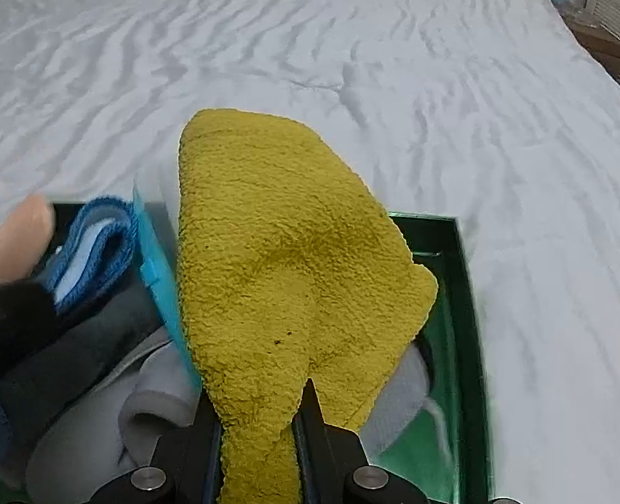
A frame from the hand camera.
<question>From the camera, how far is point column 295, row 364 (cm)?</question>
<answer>10.5 centimetres.</answer>
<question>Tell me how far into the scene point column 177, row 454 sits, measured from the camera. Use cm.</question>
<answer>8.0 centimetres.</answer>
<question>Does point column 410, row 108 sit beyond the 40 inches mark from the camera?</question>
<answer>No.</answer>
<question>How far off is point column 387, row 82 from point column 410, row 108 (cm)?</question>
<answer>5.6 centimetres.</answer>
